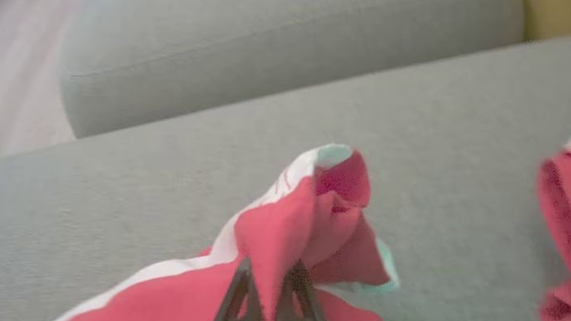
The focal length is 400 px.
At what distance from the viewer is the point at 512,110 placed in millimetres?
253

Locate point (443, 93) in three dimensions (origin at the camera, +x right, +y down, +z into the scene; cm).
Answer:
(10.2, -4.2, 27.8)

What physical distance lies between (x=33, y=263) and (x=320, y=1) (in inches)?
14.50

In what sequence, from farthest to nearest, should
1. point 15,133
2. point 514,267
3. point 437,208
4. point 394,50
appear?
point 15,133, point 394,50, point 437,208, point 514,267

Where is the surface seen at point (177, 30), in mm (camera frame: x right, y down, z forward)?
(-124, -145, 483)

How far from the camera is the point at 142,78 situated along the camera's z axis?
486 millimetres

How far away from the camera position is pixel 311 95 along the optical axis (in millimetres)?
308

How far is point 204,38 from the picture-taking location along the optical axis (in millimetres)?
473

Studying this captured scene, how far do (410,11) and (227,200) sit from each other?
0.312m

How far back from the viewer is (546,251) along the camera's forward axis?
18.3 cm

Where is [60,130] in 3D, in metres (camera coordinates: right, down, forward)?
(-0.576, -0.077, 1.028)

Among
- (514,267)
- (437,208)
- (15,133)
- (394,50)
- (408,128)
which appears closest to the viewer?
(514,267)

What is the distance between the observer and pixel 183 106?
494 millimetres

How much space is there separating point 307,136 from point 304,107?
33mm

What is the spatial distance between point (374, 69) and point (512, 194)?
0.285 m

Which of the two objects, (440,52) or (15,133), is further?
(15,133)

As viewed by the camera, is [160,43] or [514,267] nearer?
[514,267]

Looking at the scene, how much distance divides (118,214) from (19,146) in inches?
38.07

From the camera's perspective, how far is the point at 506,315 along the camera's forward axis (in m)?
0.166

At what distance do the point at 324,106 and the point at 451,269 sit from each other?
14.8 cm

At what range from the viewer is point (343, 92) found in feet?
0.989

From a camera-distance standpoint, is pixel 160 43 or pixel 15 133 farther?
pixel 15 133

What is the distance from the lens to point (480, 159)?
0.229m
